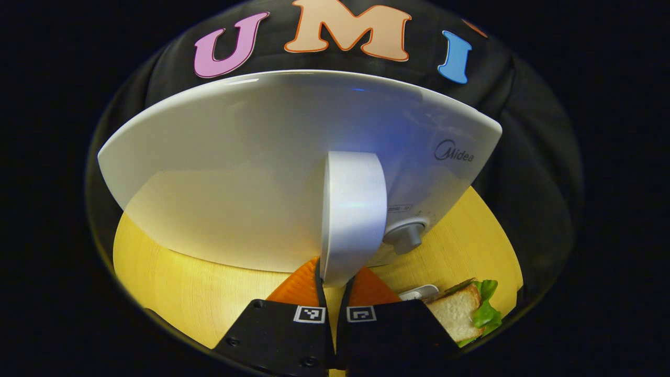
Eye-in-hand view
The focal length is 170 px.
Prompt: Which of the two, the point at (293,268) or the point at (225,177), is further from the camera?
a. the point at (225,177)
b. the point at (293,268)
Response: b.

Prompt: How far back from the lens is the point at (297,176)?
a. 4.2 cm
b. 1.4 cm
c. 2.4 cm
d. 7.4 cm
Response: d.

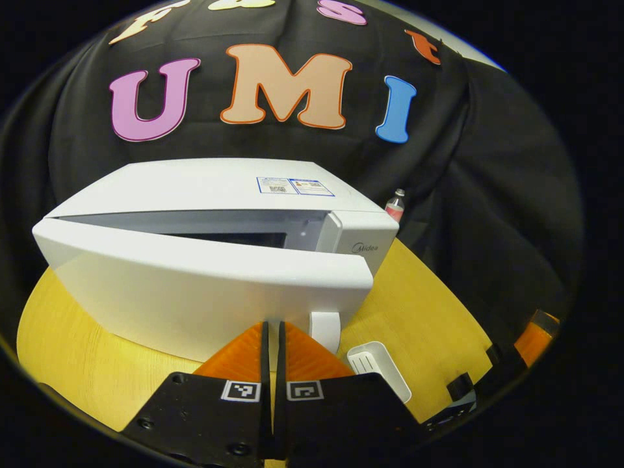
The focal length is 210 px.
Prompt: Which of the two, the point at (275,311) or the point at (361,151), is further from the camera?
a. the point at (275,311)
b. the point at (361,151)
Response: b.

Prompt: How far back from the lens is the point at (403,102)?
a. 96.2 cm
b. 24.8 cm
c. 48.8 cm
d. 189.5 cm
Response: c.

